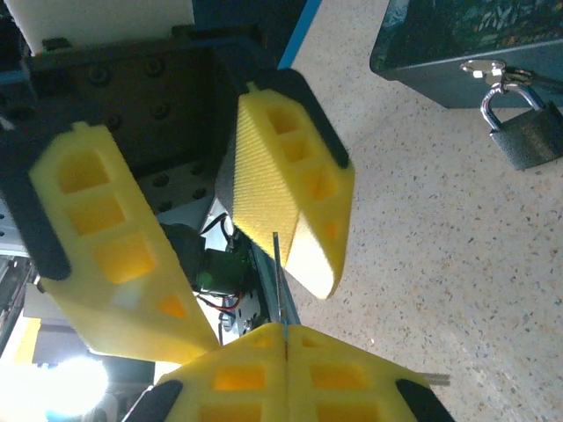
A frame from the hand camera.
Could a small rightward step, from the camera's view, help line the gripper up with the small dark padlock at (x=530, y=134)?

Yes.

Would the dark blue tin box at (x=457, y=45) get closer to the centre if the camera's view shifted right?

Yes.

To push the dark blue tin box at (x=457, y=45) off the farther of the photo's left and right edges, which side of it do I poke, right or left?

Right.

